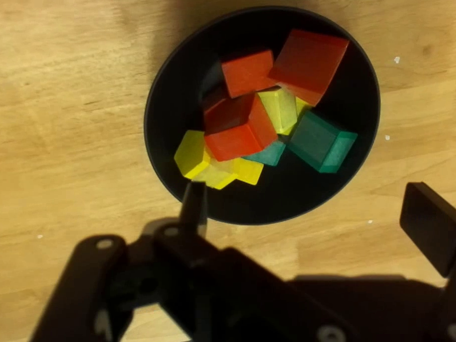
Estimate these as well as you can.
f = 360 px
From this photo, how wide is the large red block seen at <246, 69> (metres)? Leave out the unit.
0.035

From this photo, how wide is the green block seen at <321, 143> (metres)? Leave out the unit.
0.046

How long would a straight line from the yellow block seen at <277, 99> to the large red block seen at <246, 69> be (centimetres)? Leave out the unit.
3.2

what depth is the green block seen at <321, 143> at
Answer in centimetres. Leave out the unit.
28.8

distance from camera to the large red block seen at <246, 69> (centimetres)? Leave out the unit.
26.2

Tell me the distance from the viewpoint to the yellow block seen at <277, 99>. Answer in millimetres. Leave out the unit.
272

